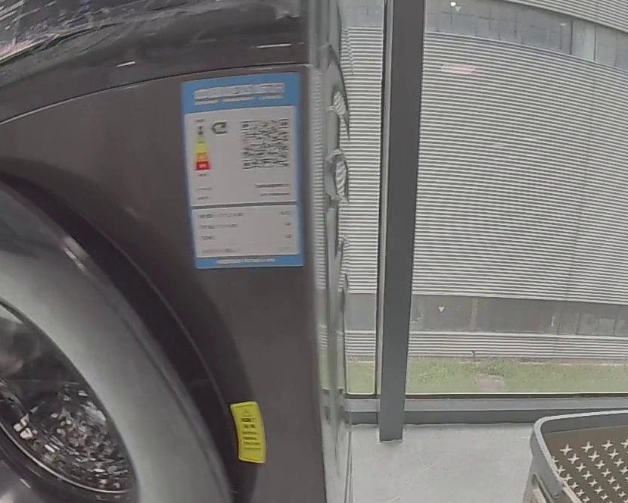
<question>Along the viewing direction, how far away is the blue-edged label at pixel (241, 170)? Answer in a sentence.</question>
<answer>The blue-edged label at pixel (241, 170) has a depth from the camera of 236 mm.</answer>
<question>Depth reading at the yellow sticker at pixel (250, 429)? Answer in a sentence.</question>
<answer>From the lens, the yellow sticker at pixel (250, 429) is about 267 mm away.</answer>
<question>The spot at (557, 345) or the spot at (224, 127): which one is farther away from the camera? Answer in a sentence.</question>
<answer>Looking at the spot at (557, 345) and the spot at (224, 127), the one further back is the spot at (557, 345).</answer>
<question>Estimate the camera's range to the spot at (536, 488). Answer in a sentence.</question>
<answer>The z-distance from the camera to the spot at (536, 488) is 391 mm.</answer>
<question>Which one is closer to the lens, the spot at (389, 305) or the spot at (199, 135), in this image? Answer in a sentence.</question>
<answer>For the spot at (389, 305) versus the spot at (199, 135), closer to the camera is the spot at (199, 135).</answer>
